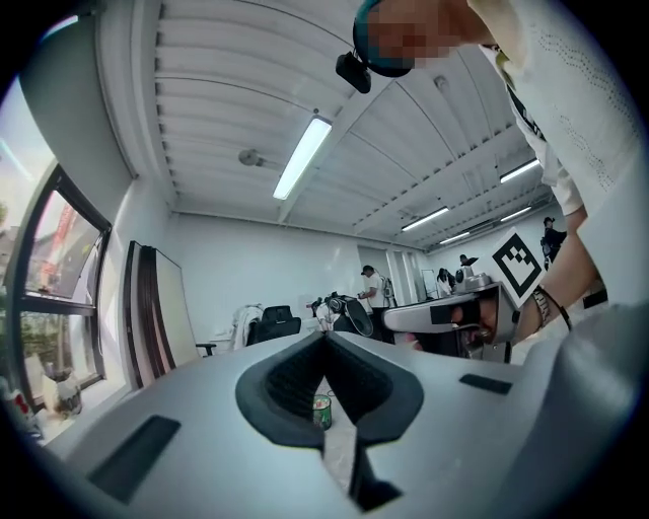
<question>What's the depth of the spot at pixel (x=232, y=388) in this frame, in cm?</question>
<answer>Close to 5.1 cm.</answer>
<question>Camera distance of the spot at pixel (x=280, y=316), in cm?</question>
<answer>It's roughly 174.2 cm from the lens.</answer>
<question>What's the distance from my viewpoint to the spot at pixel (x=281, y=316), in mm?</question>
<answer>Estimated at 1745 mm.</answer>
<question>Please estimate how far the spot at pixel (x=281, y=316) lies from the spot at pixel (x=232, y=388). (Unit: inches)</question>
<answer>Best guess: 73.9 in.</answer>
